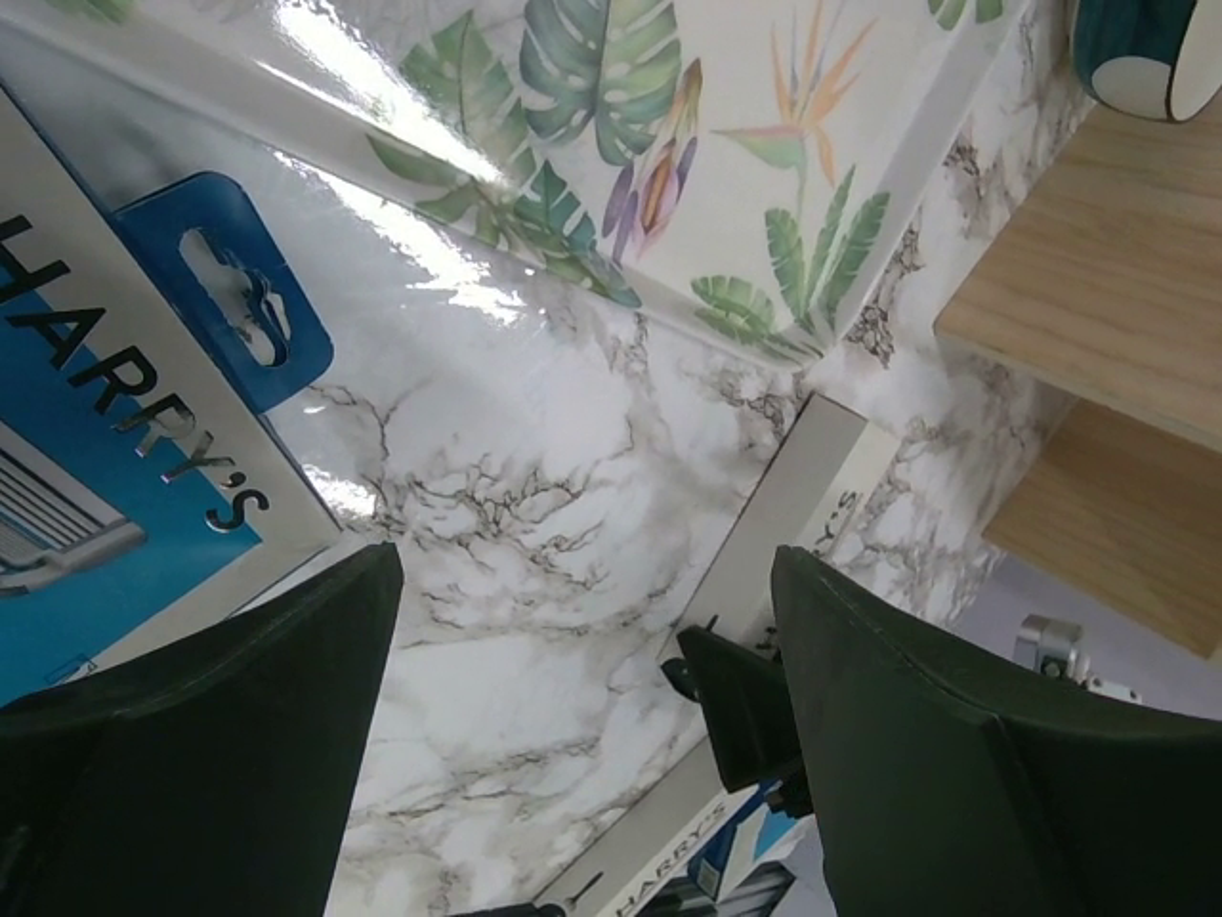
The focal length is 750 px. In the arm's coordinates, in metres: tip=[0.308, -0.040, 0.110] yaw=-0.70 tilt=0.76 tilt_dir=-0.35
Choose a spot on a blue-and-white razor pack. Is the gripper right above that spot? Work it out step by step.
Blue-and-white razor pack: pixel (96, 516)
Going straight down, the gripper lands at: (363, 384)
Gap right in the image ≈ -0.070 m
Gap up in the image ≈ 0.010 m, ignoring height (the point only appears below the landing spot because of the viewpoint)
Image right, in the arm's axes = (cos(yaw), sin(yaw)) = (cos(-0.70), sin(-0.70)) = (0.765, -0.644)
Image up, in the arm's axes = (-sin(yaw), cos(yaw)) = (0.644, 0.765)
Move = gap right · image right + gap up · image up = -0.070 · (0.765, -0.644) + 0.010 · (0.644, 0.765) = (-0.047, 0.053) m
Goal = tip + move = (0.308, -0.040) + (-0.047, 0.053) = (0.261, 0.013) m
Distance to move = √((-0.047)² + 0.053²) = 0.071 m
Lined up (within 0.02 m)? 0.071 ≥ 0.02, so no
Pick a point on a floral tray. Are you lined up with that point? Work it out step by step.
Floral tray: pixel (764, 211)
Going straight down, the gripper lands at: (363, 384)
Gap right in the image ≈ 0.158 m
Gap up in the image ≈ 0.016 m
Image right, in the arm's axes = (cos(yaw), sin(yaw)) = (cos(-0.70), sin(-0.70)) = (0.765, -0.644)
Image up, in the arm's axes = (-sin(yaw), cos(yaw)) = (0.644, 0.765)
Move = gap right · image right + gap up · image up = 0.158 · (0.765, -0.644) + 0.016 · (0.644, 0.765) = (0.131, -0.090) m
Goal = tip + move = (0.308, -0.040) + (0.131, -0.090) = (0.439, -0.130) m
Distance to move = √(0.131² + (-0.090)²) = 0.159 m
Lined up (within 0.02 m)? 0.159 ≥ 0.02, so no
